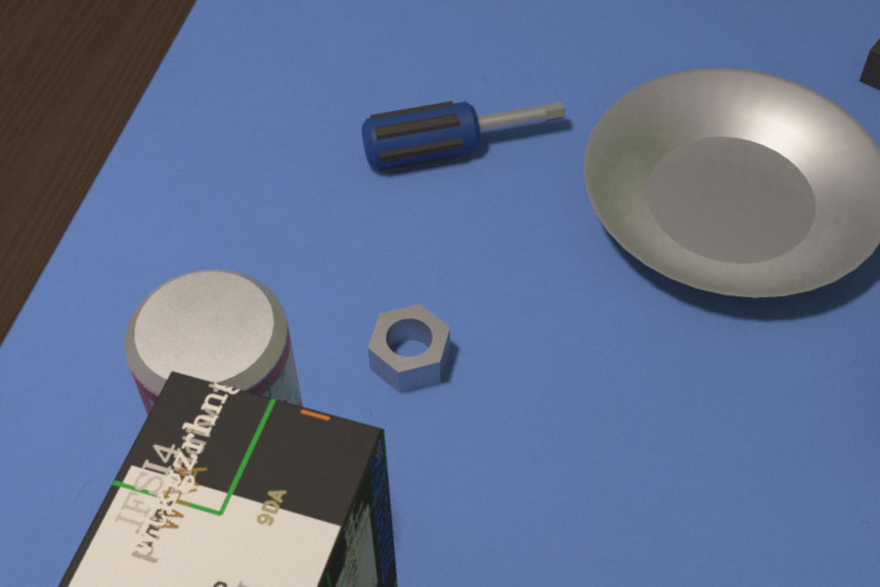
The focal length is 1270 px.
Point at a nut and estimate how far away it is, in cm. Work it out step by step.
Pixel: (404, 330)
Endpoints: (369, 358), (449, 338)
Apparent size = √((449 - 369)² + (358 - 338)²) = 82 px
Actual size ≈ 3.6 cm
Depth = focal length · actual size / apparent size = 1270 · 3.6 / 82 = 55.8 cm
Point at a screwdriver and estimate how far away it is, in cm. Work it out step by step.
Pixel: (439, 131)
Endpoints: (363, 144), (563, 109)
Apparent size = √((563 - 363)² + (144 - 109)²) = 203 px
Actual size ≈ 10.2 cm
Depth = focal length · actual size / apparent size = 1270 · 10.2 / 203 = 63.8 cm
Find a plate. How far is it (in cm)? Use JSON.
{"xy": [736, 182], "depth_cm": 61.9}
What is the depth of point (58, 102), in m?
1.587
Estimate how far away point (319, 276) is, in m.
0.592
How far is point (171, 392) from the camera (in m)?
0.357
